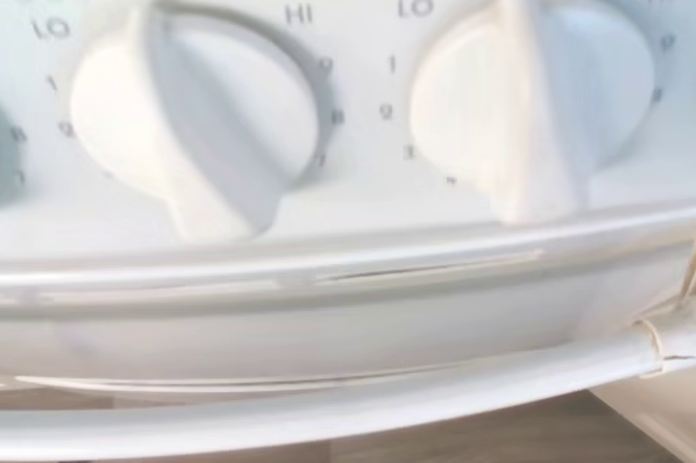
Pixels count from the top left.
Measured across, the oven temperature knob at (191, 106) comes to 1.9 inches.
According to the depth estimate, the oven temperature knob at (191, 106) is 5.9 inches from the camera.
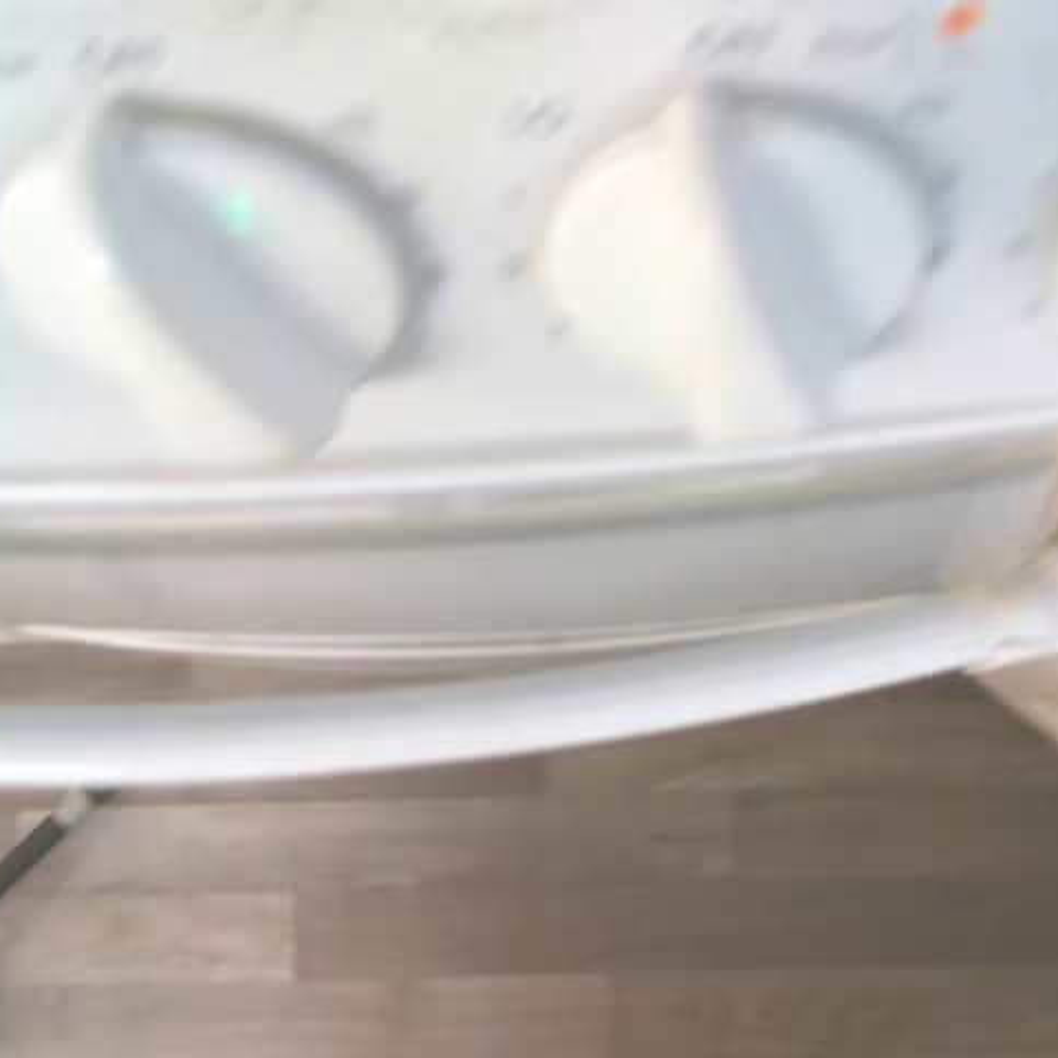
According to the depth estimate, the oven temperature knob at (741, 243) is 6.0 inches from the camera.
